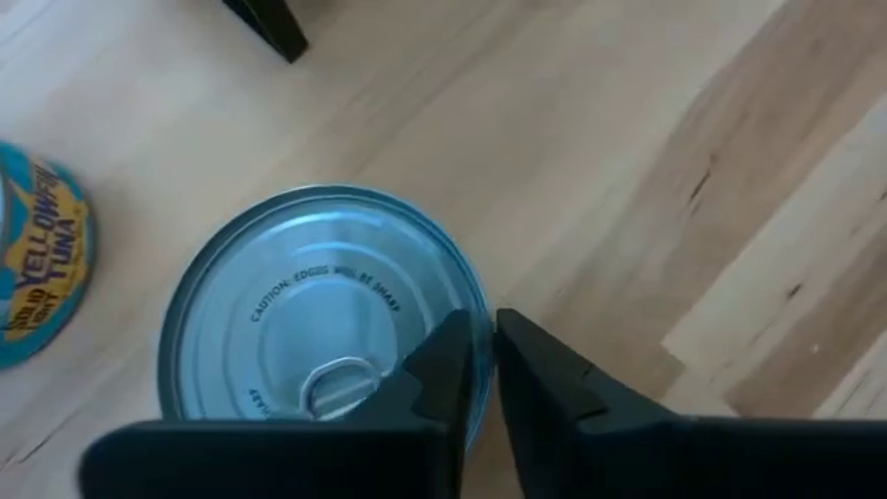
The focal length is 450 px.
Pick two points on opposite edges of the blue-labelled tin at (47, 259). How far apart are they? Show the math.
Actual size ≈ 6.0 cm
Edge pixels: (47, 161), (47, 343)
Size in pixels = 343 - 161 = 182 px
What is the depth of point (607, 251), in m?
0.14
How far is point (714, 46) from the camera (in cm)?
15.6
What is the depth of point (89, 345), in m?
0.15
